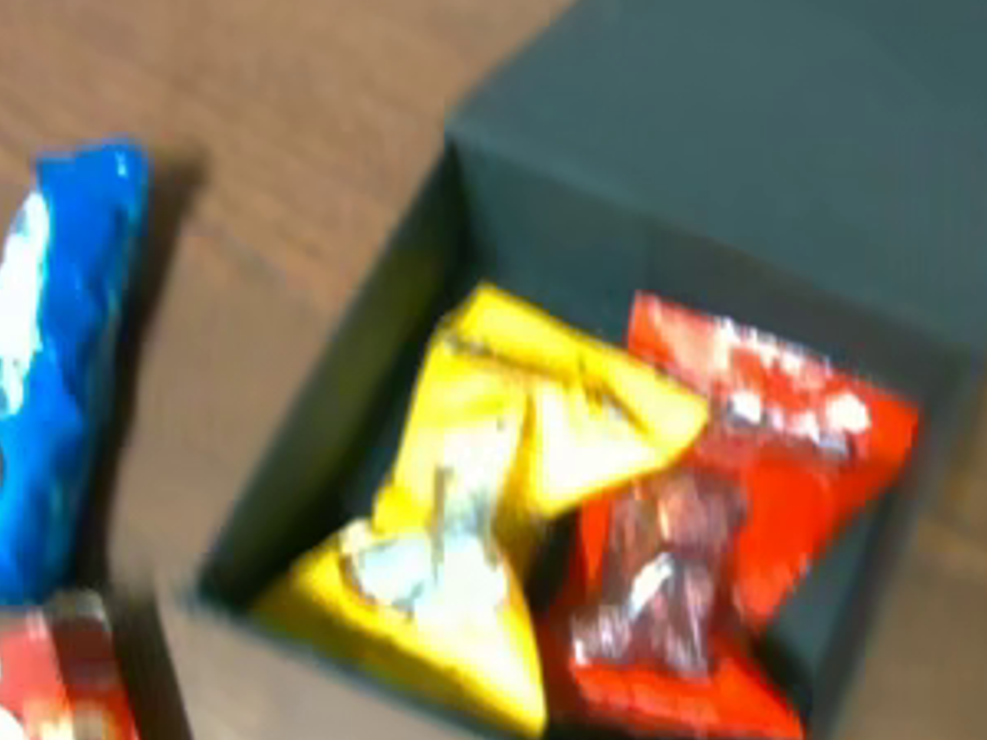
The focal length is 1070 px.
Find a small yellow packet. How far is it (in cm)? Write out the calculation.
Location: (547, 419)
Edge pixels: (392, 681), (577, 333)
Span in the image = √((577 − 392)² + (681 − 333)²) = 394 px
Actual span ≈ 13.8 cm
Depth = focal length × actual span / span in the image = 1070 × 13.8 / 394 = 37.5 cm
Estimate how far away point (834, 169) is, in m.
0.39
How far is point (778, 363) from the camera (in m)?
0.39
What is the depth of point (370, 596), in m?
0.35
